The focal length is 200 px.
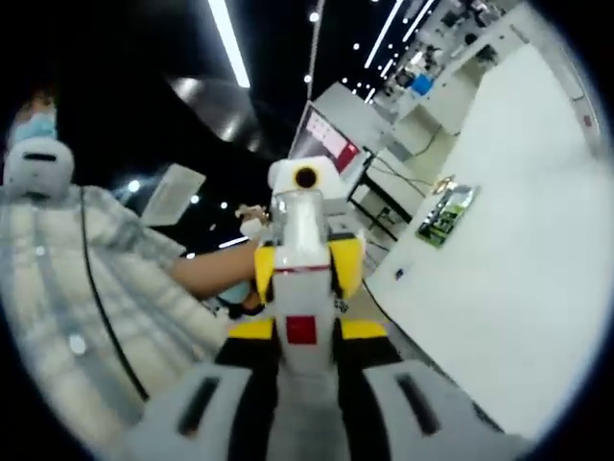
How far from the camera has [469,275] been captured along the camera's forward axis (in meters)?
0.197

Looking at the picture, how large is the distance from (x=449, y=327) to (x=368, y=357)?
19.1cm

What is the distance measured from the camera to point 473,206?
0.265 m

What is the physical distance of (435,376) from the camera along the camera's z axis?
1.83 inches

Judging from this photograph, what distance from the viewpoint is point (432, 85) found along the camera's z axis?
74.57 inches

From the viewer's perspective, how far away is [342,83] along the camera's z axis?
439.1 centimetres

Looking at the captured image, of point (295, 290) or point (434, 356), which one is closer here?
point (295, 290)

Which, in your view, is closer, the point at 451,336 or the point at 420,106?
the point at 451,336

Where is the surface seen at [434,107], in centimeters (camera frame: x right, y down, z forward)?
(174.8, -168.6, 198.9)

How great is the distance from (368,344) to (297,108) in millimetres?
4985

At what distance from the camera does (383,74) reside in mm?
4076

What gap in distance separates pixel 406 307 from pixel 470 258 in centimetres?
12.7

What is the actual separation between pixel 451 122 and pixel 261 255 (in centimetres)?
313.8

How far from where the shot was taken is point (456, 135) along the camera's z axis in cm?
208.1

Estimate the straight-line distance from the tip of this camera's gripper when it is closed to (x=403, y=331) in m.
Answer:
0.201

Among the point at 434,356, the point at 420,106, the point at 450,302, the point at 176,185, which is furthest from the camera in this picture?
the point at 420,106

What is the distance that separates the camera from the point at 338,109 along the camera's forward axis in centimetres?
413.0

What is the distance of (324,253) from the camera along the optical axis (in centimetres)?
8.9

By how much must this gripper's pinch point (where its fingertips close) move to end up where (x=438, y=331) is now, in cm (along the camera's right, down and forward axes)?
(15.0, 7.1, 5.7)

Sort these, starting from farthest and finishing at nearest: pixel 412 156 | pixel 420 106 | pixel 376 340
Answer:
pixel 412 156 > pixel 420 106 > pixel 376 340

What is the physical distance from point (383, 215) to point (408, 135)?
6.533ft

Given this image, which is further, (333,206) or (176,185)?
(176,185)

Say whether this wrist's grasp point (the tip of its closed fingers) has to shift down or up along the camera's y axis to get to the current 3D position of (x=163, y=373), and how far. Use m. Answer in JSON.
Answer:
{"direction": "down", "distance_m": 0.086}

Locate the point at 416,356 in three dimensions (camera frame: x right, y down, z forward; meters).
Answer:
(0.136, 0.160, 0.186)

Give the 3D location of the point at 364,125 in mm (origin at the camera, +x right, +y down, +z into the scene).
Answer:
(1309, -2408, 4105)

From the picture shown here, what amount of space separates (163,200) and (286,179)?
2709mm

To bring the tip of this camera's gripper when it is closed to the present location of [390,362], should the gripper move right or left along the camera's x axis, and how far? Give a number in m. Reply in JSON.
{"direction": "right", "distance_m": 0.022}
